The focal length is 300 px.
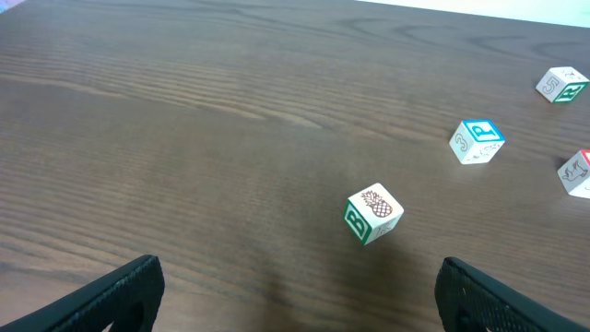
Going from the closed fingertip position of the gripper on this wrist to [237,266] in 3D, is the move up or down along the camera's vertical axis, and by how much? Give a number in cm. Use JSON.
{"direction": "down", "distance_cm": 3.8}

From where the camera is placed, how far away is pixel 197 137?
0.30 meters

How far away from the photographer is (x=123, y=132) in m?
0.30

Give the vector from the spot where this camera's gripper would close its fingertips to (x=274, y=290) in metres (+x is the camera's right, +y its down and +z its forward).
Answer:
(-0.015, 0.051, 0.111)

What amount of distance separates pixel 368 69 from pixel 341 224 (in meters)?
0.23

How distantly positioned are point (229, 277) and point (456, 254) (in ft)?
0.56

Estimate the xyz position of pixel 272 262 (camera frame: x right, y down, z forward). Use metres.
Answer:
(-0.018, 0.070, 0.218)

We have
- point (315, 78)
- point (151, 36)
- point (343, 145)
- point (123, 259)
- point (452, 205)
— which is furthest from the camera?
point (151, 36)

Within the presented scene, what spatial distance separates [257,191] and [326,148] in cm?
8.1

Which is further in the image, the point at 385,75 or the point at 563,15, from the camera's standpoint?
the point at 563,15

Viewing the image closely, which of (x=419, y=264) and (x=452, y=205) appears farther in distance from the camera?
(x=452, y=205)

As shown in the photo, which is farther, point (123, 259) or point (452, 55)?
point (452, 55)

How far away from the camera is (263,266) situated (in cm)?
21.6

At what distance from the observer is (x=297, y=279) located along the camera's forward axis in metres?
0.21

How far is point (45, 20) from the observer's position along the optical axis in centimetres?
43.6

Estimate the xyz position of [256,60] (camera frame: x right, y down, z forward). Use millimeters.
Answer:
(-53, -138, 389)

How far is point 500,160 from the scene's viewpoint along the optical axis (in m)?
0.29

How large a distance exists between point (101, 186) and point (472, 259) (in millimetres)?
307

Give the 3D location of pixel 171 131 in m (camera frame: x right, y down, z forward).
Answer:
(-0.127, -0.035, 0.300)

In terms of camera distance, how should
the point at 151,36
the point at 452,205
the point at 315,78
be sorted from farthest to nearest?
the point at 151,36 > the point at 315,78 > the point at 452,205

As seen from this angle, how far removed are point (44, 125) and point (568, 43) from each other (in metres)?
0.71

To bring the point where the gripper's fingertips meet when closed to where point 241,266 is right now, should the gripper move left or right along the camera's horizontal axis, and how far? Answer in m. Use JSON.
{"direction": "left", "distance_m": 0.039}

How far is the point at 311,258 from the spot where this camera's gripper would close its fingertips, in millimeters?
131

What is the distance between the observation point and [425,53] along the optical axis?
41.9 centimetres

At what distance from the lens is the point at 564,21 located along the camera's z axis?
20.32 inches

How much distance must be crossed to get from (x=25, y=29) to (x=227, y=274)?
473 millimetres

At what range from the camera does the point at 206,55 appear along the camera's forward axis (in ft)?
1.28
